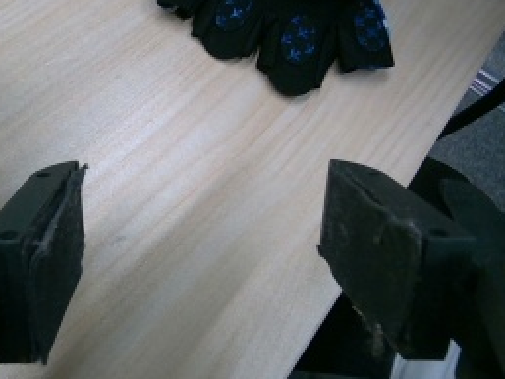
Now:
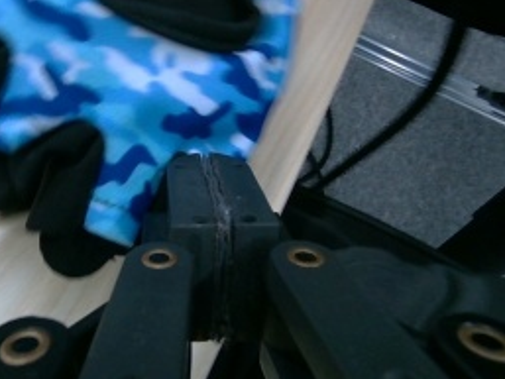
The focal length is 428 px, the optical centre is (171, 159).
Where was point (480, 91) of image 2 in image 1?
out of view
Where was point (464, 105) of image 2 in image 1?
out of view
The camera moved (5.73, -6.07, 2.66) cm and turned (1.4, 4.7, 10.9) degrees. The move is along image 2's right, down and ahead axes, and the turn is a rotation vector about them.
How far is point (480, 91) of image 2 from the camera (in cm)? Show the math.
In image 1: out of view, so can't triangulate
Estimated depth: about 130.3 cm
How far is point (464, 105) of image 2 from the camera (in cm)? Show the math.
In image 1: out of view, so can't triangulate
Estimated depth: about 126.1 cm
